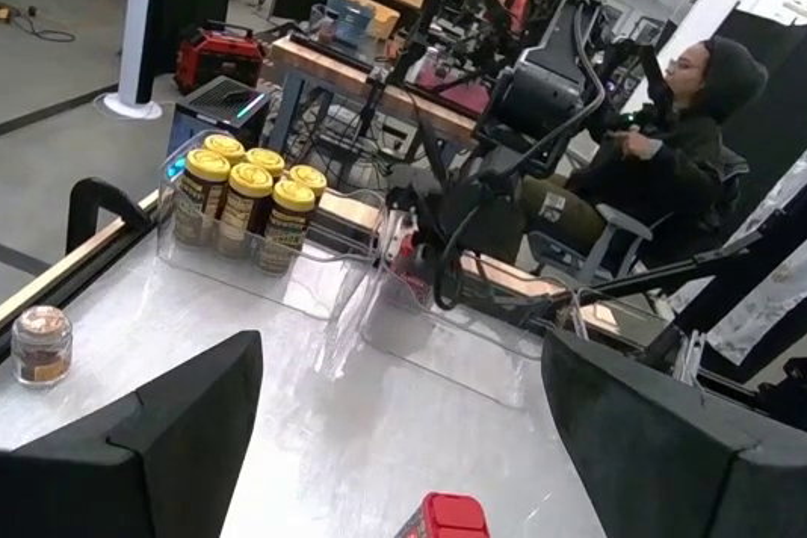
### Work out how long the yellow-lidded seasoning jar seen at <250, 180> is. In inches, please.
About 4.5 inches

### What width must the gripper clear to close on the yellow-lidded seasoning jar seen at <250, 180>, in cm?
About 4.4 centimeters

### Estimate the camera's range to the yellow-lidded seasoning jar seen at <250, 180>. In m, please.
About 0.549 meters

